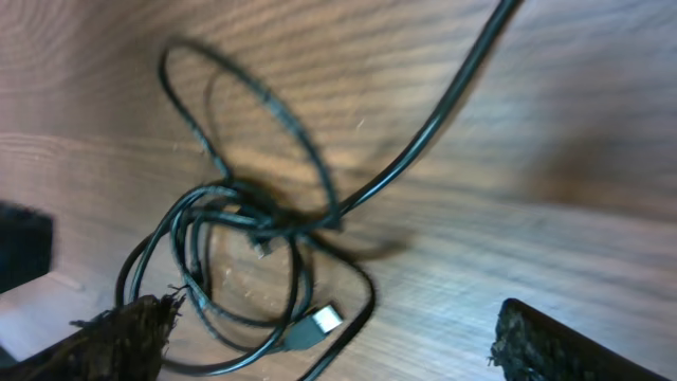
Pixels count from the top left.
How far back from the lens is the spot at 104,155? Measure in centimetres. Number only. 27.3
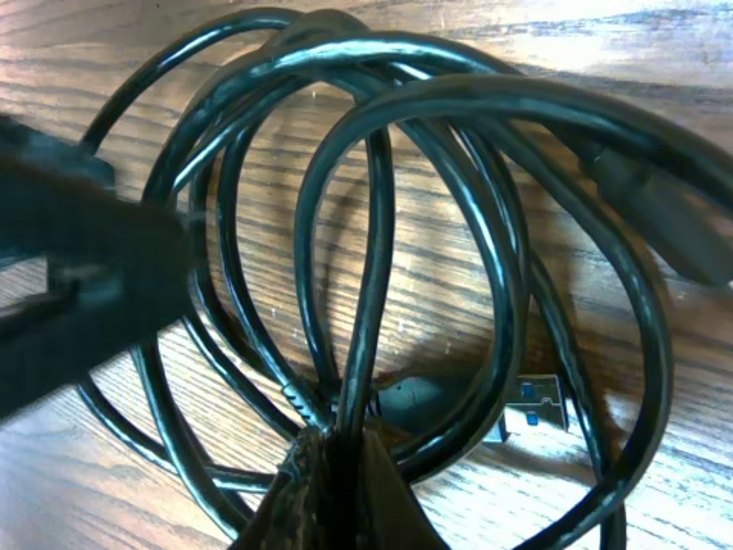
How far back from the lens is the spot at 539,393? Measure in centimetres. Number only. 10.7
